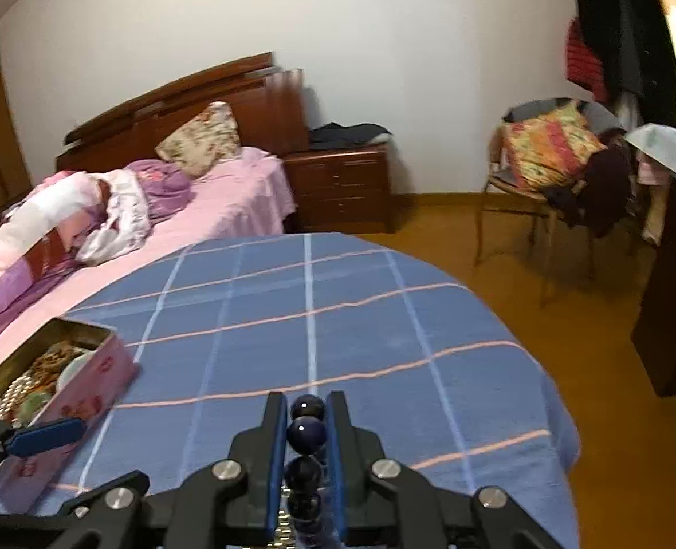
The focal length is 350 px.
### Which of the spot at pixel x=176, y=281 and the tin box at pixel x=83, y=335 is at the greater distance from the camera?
The spot at pixel x=176, y=281.

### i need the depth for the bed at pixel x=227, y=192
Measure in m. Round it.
1.37 m.

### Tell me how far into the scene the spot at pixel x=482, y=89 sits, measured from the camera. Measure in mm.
1716 mm.

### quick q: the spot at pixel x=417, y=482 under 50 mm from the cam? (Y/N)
N.

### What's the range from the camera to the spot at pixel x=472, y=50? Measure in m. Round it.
1.61 m.

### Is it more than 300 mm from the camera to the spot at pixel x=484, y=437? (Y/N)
N.

